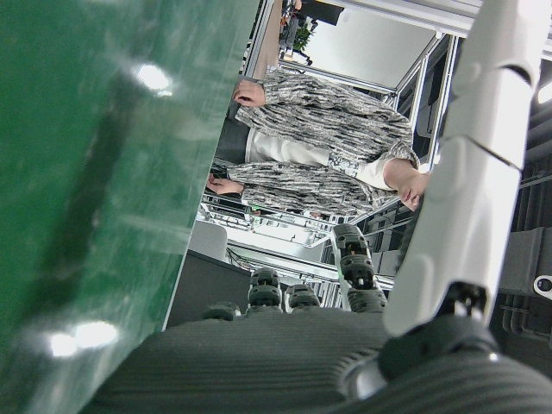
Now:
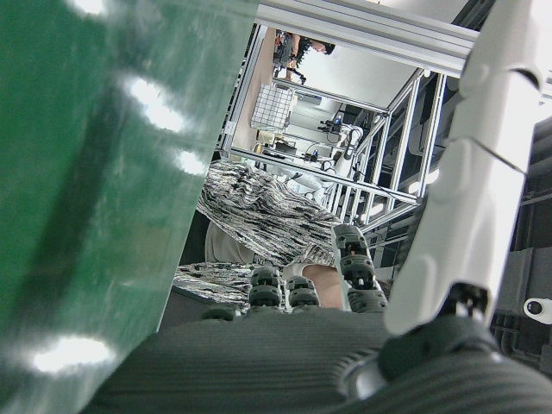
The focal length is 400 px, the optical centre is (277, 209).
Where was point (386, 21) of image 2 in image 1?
out of view
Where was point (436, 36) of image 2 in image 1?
out of view
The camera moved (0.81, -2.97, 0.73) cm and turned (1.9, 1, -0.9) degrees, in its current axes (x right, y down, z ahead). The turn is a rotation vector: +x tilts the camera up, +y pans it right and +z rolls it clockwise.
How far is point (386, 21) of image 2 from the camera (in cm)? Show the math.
In image 1: out of view, so can't triangulate
Depth ≈ 54.6 cm
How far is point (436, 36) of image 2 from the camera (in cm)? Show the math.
In image 1: out of view, so can't triangulate
Depth ≈ 54.6 cm
